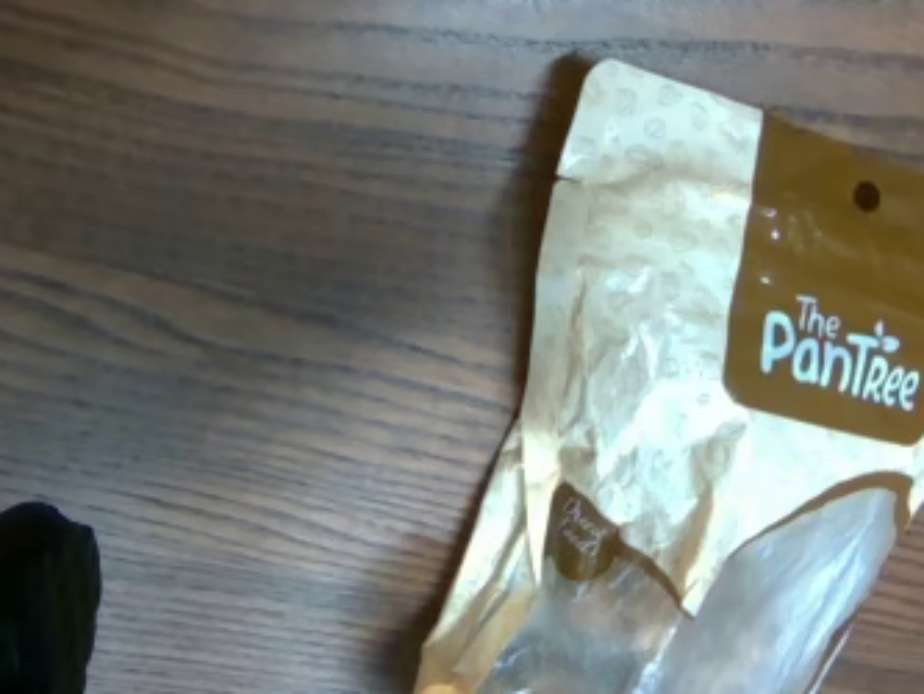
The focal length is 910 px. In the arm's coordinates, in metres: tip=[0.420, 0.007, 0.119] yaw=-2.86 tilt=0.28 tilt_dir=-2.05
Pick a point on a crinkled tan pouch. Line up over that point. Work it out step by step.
Crinkled tan pouch: at (792, 295)
Where the gripper would land: (405, 248)
Gap right in the picture: about 0.084 m
Gap up in the picture: about -0.005 m
Picture right, in the arm's axes = (cos(yaw), sin(yaw)) = (cos(-2.86), sin(-2.86)) = (-0.961, -0.278)
Picture up, in the arm's axes = (-sin(yaw), cos(yaw)) = (0.278, -0.961)
Move = gap right * picture right + gap up * picture up = 0.084 * (-0.961, -0.278) + (-0.005) * (0.278, -0.961) = (-0.082, -0.019) m
Target = tip + move = (0.420, 0.007) + (-0.082, -0.019) = (0.338, -0.012) m
Length of the move = sqrt((-0.082)^2 + (-0.019)^2) = 0.084 m
Already lined up (within 0.02 m)? 0.084 >= 0.02, so no
